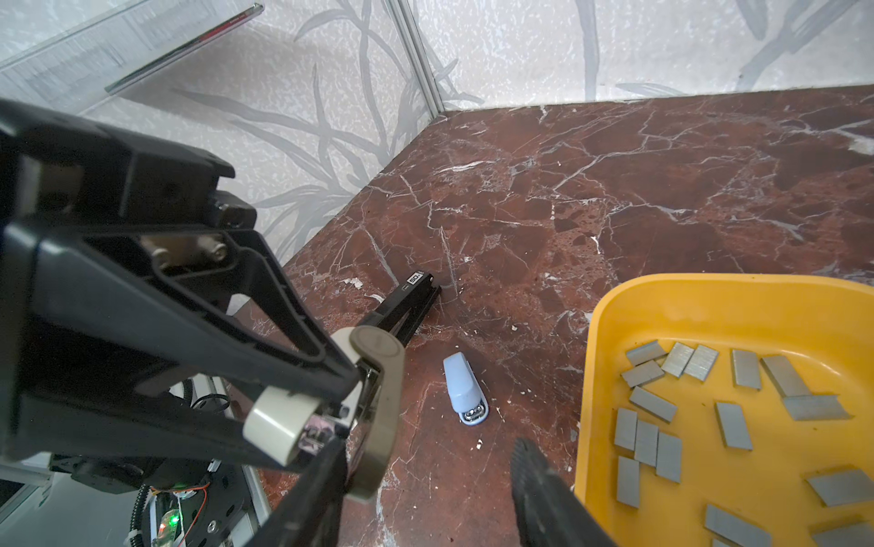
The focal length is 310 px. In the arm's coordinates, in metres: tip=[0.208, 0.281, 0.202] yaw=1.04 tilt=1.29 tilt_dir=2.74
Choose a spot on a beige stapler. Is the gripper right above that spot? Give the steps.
Beige stapler: pixel (378, 378)
Where the gripper would land: (536, 542)
Gap right in the picture ≈ -0.015 m
Gap up in the picture ≈ 0.024 m
Picture right, in the arm's axes = (cos(yaw), sin(yaw)) = (cos(1.04), sin(1.04)) = (0.506, 0.862)
Picture up, in the arm's axes = (-sin(yaw), cos(yaw)) = (-0.862, 0.506)
Move = gap right * picture right + gap up * picture up = -0.015 * (0.506, 0.862) + 0.024 * (-0.862, 0.506) = (-0.028, -0.001) m
Target = tip + move = (0.208, 0.281) + (-0.028, -0.001) = (0.180, 0.280) m
Length of the move = sqrt((-0.028)^2 + (-0.001)^2) = 0.028 m
Lined up (within 0.02 m)? 0.028 >= 0.02, so no
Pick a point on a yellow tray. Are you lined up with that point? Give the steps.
Yellow tray: pixel (595, 378)
Where the gripper would land: (536, 542)
Gap right in the picture ≈ 0.070 m
Gap up in the picture ≈ 0.072 m
Picture right, in the arm's axes = (cos(yaw), sin(yaw)) = (cos(1.04), sin(1.04)) = (0.506, 0.862)
Picture up, in the arm's axes = (-sin(yaw), cos(yaw)) = (-0.862, 0.506)
Move = gap right * picture right + gap up * picture up = 0.070 * (0.506, 0.862) + 0.072 * (-0.862, 0.506) = (-0.027, 0.097) m
Target = tip + move = (0.208, 0.281) + (-0.027, 0.097) = (0.181, 0.378) m
Length of the move = sqrt((-0.027)^2 + 0.097^2) = 0.101 m
Lined up (within 0.02 m)? 0.101 >= 0.02, so no
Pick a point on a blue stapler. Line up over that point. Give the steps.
Blue stapler: pixel (466, 393)
Where the gripper would land: (536, 542)
Gap right in the picture ≈ -0.028 m
Gap up in the picture ≈ 0.090 m
Picture right, in the arm's axes = (cos(yaw), sin(yaw)) = (cos(1.04), sin(1.04)) = (0.506, 0.862)
Picture up, in the arm's axes = (-sin(yaw), cos(yaw)) = (-0.862, 0.506)
Move = gap right * picture right + gap up * picture up = -0.028 * (0.506, 0.862) + 0.090 * (-0.862, 0.506) = (-0.092, 0.021) m
Target = tip + move = (0.208, 0.281) + (-0.092, 0.021) = (0.116, 0.302) m
Length of the move = sqrt((-0.092)^2 + 0.021^2) = 0.094 m
Lined up to begin with (within 0.02 m)? 0.094 >= 0.02, so no
